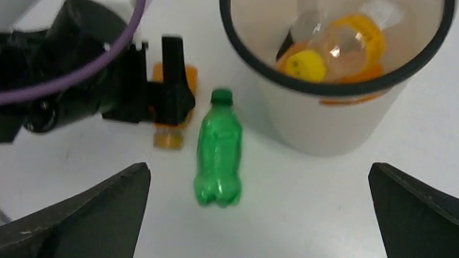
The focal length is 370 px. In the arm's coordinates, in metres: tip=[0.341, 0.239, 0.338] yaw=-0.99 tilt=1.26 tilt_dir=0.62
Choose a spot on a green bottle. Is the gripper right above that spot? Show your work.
Green bottle: pixel (218, 159)
Spot straight below the gripper: (293, 243)
Error right in the picture ≈ -0.091 m
Error up in the picture ≈ 0.102 m
Picture right, in the arm's axes = (cos(yaw), sin(yaw)) = (cos(-0.99), sin(-0.99)) = (0.549, -0.836)
Picture up, in the arm's axes = (-sin(yaw), cos(yaw)) = (0.836, 0.549)
Move = error right × picture right + error up × picture up = -0.091 × (0.549, -0.836) + 0.102 × (0.836, 0.549) = (0.035, 0.132) m
Goal = tip + move = (0.341, 0.239) + (0.035, 0.132) = (0.376, 0.371) m
Distance to move = √(0.035² + 0.132²) = 0.137 m
Lined up (within 0.02 m)? 0.137 ≥ 0.02, so no
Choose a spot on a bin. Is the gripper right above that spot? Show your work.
Bin: pixel (332, 126)
Spot straight below the gripper: (293, 243)
Error right in the picture ≈ 0.048 m
Error up in the picture ≈ 0.097 m
Picture right, in the arm's axes = (cos(yaw), sin(yaw)) = (cos(-0.99), sin(-0.99)) = (0.549, -0.836)
Picture up, in the arm's axes = (-sin(yaw), cos(yaw)) = (0.836, 0.549)
Move = error right × picture right + error up × picture up = 0.048 × (0.549, -0.836) + 0.097 × (0.836, 0.549) = (0.107, 0.013) m
Goal = tip + move = (0.341, 0.239) + (0.107, 0.013) = (0.448, 0.252) m
Distance to move = √(0.107² + 0.013²) = 0.108 m
Lined up (within 0.02 m)? 0.108 ≥ 0.02, so no
